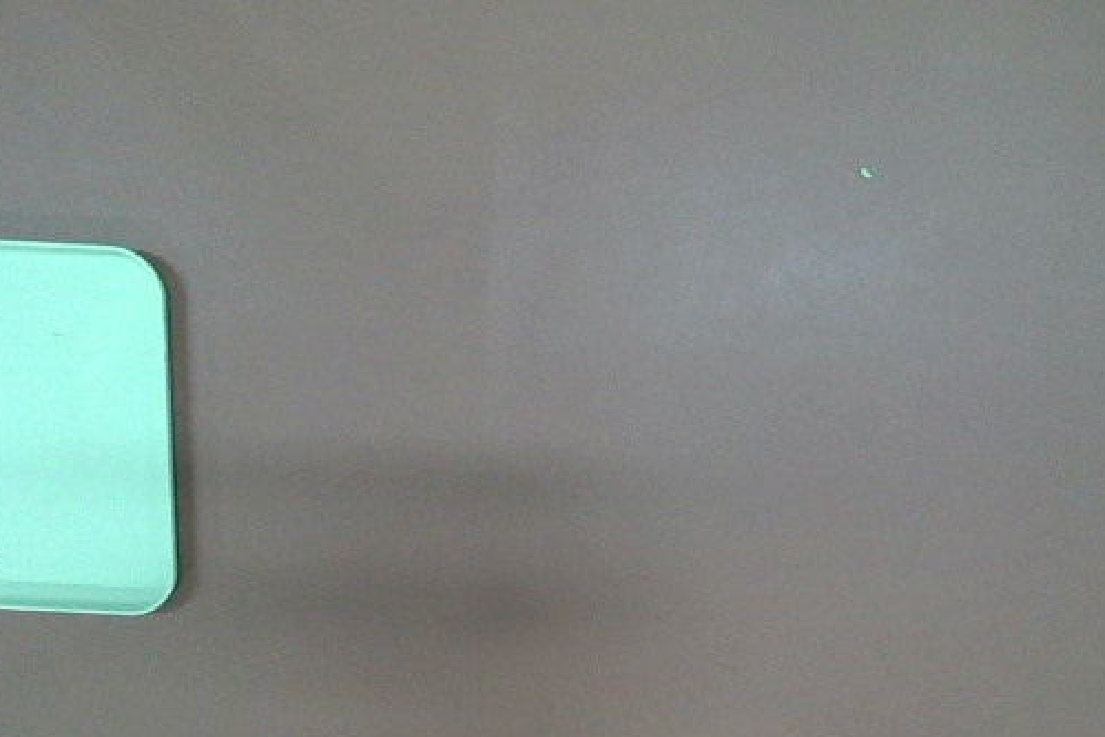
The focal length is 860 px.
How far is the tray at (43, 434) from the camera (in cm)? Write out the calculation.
Actual size: about 26.7 cm
Opposite edges: (45, 244), (45, 609)
Size in pixels = 609 - 244 = 365 px
Distance = focal length * actual size / size in pixels = 860 * 26.7 / 365 = 62.9 cm
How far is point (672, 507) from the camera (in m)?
0.62
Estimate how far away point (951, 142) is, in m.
0.57
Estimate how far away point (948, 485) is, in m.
0.61
